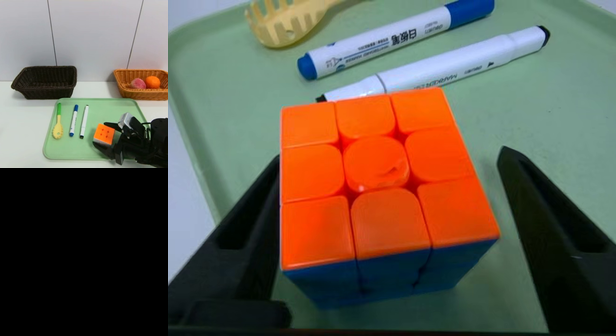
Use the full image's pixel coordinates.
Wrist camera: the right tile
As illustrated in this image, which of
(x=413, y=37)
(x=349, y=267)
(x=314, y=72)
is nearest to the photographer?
(x=349, y=267)

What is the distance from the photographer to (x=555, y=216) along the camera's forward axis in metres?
0.10

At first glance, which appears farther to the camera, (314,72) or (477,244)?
(314,72)

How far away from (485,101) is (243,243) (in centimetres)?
15.0

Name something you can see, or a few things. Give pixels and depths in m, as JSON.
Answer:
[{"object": "cube", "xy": [374, 186], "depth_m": 0.082}]

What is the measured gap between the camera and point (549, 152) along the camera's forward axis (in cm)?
16.5

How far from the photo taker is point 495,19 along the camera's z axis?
227mm

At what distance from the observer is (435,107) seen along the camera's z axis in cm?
10.0

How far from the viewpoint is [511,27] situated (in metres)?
0.22

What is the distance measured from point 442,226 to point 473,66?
0.442ft

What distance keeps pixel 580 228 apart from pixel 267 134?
0.15m

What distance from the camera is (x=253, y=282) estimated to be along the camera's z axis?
76mm

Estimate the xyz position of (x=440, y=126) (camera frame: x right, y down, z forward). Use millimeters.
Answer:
(15, -13, 96)

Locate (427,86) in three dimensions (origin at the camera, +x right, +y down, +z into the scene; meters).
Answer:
(0.020, -0.047, 0.177)

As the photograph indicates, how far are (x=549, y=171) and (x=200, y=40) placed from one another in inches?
9.39

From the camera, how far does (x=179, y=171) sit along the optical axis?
5.92 inches

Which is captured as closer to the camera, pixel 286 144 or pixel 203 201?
pixel 286 144

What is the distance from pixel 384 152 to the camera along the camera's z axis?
8.8 centimetres
